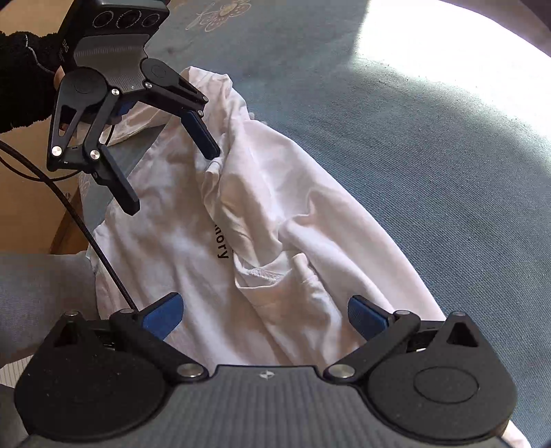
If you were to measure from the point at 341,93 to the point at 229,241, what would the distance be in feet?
0.595

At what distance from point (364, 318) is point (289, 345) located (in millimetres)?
85

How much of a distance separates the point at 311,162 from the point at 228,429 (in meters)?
0.199

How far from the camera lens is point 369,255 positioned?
0.162 m

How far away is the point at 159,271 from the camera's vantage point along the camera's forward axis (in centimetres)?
26.7

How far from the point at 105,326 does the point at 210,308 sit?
143mm

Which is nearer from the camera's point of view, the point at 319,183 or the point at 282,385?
the point at 282,385

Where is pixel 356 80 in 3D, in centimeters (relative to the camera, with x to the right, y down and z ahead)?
(9.3, -16.0, 21.5)

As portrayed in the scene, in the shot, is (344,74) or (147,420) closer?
(147,420)

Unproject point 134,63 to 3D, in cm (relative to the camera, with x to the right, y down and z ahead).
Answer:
(-11.5, -15.2, 16.6)

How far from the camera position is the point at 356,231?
16.9 cm

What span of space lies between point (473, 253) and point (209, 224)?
228 mm

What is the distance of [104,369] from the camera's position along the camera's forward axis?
0.166 feet

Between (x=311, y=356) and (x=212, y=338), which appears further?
(x=212, y=338)

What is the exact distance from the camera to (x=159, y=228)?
0.937 feet

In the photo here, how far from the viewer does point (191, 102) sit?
22.4 cm

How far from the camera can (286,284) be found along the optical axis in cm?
18.2

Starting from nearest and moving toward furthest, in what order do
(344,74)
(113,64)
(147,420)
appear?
(147,420), (113,64), (344,74)

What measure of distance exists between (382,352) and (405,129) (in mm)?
188

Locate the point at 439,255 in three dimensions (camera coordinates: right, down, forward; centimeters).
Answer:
(11.7, 1.3, 14.5)

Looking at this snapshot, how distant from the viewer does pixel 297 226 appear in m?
0.191

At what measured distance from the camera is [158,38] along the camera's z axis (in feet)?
1.893

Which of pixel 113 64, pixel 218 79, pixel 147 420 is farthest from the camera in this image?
pixel 218 79
